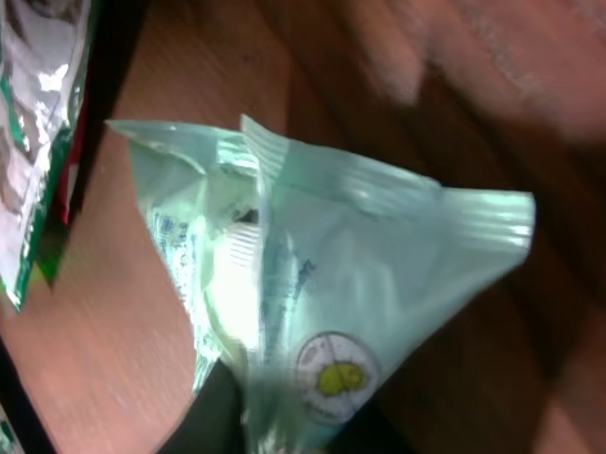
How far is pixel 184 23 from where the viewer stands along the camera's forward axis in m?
0.13

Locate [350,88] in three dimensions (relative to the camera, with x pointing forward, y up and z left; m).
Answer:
(0.103, 0.034, -0.011)

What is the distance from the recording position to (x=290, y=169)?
75mm

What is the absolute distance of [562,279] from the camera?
0.09 m

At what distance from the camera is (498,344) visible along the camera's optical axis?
9.9 cm

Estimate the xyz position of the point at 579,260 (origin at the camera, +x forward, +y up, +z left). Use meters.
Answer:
(0.085, -0.007, -0.054)

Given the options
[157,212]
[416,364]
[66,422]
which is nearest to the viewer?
[157,212]

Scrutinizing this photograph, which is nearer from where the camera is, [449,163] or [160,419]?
[449,163]

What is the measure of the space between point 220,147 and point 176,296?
10.4 cm

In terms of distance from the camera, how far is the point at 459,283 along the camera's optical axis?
0.06m

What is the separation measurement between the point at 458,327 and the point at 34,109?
0.558 ft

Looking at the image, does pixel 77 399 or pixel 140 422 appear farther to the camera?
pixel 77 399

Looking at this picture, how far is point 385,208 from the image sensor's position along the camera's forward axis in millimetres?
70

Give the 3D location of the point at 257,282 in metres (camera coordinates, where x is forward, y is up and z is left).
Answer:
(0.065, -0.009, 0.007)

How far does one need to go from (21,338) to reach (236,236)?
1.137 ft

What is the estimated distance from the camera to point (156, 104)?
14.8cm

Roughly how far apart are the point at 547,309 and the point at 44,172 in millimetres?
186

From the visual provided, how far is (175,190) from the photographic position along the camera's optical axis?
87 millimetres

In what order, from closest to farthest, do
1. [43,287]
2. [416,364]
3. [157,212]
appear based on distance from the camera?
1. [157,212]
2. [416,364]
3. [43,287]

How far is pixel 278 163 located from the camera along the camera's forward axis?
75 mm

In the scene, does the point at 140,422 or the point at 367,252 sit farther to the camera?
the point at 140,422

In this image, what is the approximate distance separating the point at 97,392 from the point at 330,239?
255 mm

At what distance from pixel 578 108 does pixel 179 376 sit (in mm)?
178
